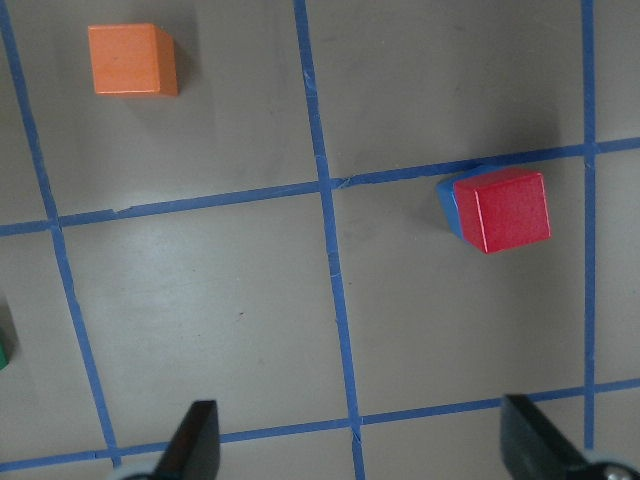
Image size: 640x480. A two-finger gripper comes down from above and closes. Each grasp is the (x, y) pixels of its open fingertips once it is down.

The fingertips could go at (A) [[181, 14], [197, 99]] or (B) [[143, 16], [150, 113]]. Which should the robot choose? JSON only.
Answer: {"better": "B", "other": "slips"}

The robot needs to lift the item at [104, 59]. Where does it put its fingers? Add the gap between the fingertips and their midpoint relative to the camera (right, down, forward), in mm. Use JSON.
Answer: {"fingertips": [[132, 8], [143, 121]], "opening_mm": 87, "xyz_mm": [-152, -138, 373]}

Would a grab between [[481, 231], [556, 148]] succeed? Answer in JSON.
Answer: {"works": false, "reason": "finger_hits_object"}

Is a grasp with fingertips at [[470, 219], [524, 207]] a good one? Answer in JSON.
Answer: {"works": false, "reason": "too_narrow"}

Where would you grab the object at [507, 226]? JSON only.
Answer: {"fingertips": [[483, 156], [506, 254]]}

